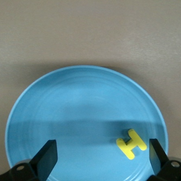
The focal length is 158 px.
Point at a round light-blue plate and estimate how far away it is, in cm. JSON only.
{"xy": [44, 108], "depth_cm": 20.3}
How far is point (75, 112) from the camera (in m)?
0.206
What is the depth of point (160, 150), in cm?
12.5
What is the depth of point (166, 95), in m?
0.206
